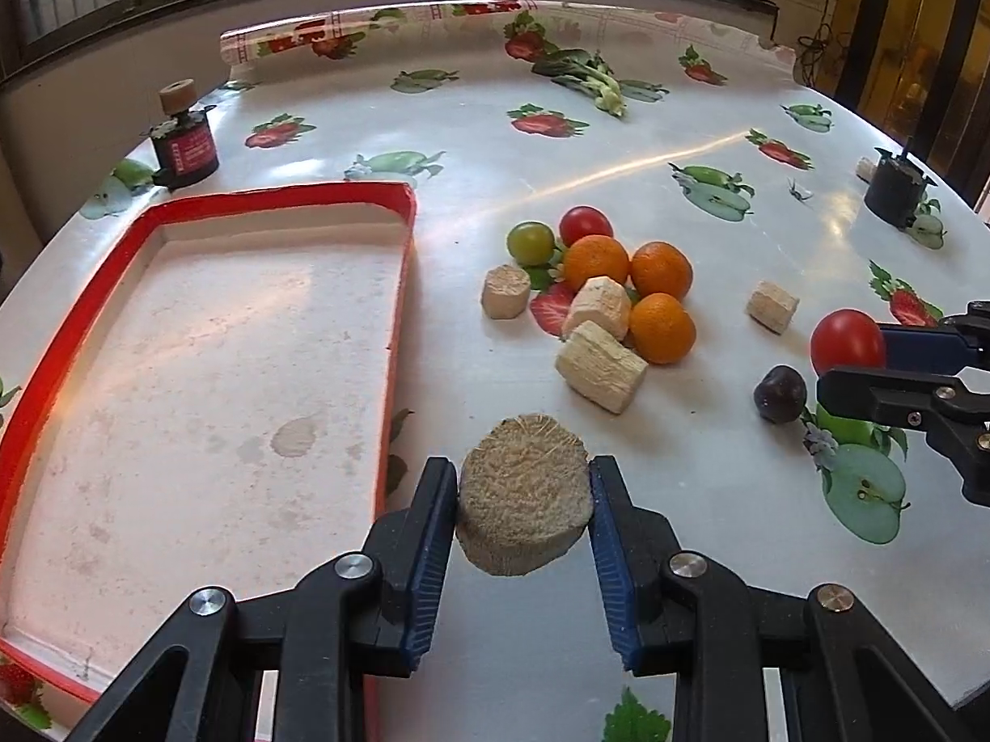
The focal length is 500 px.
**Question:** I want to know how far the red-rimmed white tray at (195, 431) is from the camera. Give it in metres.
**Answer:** 0.197 metres

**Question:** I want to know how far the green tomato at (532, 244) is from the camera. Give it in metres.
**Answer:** 0.282 metres

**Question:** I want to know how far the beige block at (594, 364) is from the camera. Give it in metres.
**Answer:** 0.214 metres

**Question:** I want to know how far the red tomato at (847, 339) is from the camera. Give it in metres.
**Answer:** 0.151 metres

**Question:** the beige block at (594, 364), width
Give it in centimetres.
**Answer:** 3.8 centimetres

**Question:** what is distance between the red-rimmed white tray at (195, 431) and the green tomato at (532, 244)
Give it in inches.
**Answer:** 8.1 inches

